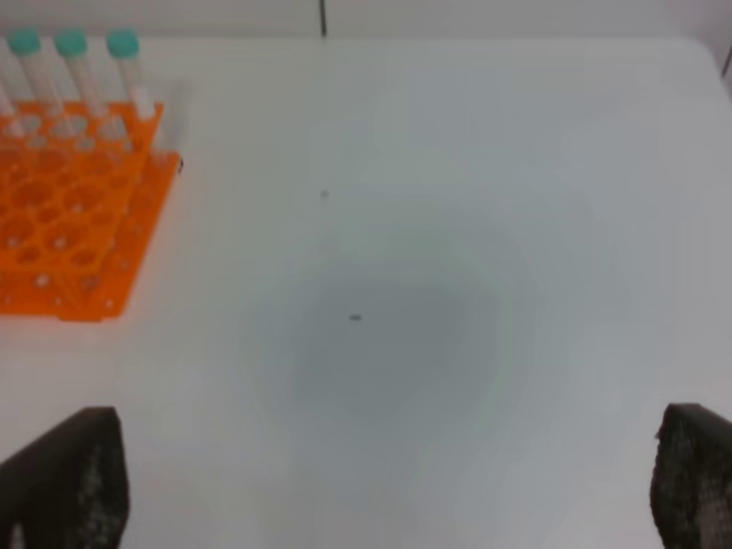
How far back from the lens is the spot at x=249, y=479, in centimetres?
39.7 cm

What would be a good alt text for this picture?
An orange rack holding clear tubes with teal caps sits at the left of a mostly empty pale tabletop.

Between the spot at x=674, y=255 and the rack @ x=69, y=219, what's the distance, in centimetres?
41.9 cm

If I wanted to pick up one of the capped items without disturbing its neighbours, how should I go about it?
Grip it gently and lift straight up

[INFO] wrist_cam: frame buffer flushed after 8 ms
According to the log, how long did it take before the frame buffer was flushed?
8 ms

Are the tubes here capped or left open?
The tubes in view are capped.

